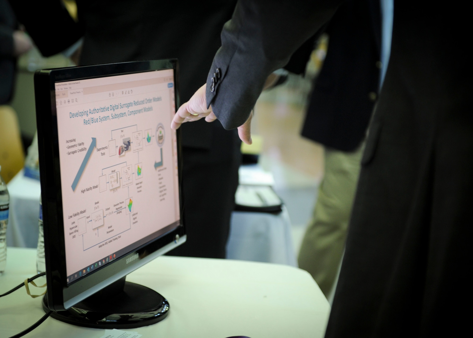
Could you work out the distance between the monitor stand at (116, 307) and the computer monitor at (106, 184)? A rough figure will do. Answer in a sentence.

Taking depth into account, the monitor stand at (116, 307) and the computer monitor at (106, 184) are 216 millimetres apart.

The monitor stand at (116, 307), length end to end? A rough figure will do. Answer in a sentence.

The physical length of the monitor stand at (116, 307) comes to roughly 203 millimetres.

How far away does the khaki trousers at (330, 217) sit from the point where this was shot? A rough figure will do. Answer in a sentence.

In camera coordinates, the khaki trousers at (330, 217) have a depth of 2396 millimetres.

